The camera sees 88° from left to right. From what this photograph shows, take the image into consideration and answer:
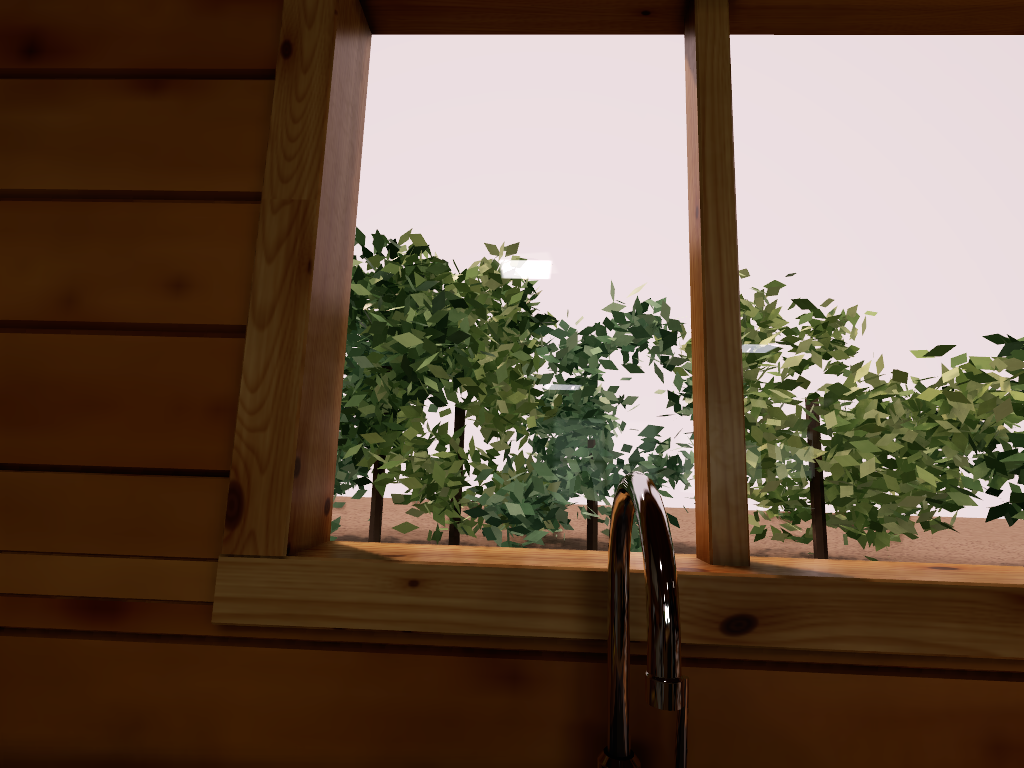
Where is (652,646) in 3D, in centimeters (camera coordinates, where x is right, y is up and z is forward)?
(9.6, -17.9, 36.2)

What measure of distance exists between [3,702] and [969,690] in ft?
3.65

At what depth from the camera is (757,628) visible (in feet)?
1.96

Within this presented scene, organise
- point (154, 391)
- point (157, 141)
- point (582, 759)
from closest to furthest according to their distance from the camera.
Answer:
point (582, 759) → point (154, 391) → point (157, 141)

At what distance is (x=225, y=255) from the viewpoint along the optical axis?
708 millimetres

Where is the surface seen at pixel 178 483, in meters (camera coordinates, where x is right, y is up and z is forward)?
(-0.416, -0.124, 0.662)

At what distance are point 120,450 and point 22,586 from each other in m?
0.19

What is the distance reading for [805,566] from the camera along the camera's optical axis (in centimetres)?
67.4

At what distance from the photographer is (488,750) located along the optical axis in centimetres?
60.1

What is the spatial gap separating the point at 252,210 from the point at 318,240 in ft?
0.35

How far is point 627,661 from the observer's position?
535mm

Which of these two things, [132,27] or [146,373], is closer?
[146,373]

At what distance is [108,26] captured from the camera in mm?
772

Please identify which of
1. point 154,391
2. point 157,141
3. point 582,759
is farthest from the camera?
point 157,141

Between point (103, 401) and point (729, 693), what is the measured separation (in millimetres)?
842

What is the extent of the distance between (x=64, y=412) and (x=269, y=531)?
0.32 m

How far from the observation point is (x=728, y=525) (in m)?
0.67

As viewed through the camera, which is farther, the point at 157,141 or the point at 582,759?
the point at 157,141

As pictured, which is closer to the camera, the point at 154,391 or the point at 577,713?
the point at 577,713

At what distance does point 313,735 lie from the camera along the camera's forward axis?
610 mm

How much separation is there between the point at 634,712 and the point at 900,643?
0.30 meters

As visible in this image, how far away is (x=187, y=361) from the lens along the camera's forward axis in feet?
2.25

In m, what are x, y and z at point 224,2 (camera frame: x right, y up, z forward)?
(-0.418, 0.555, 0.772)
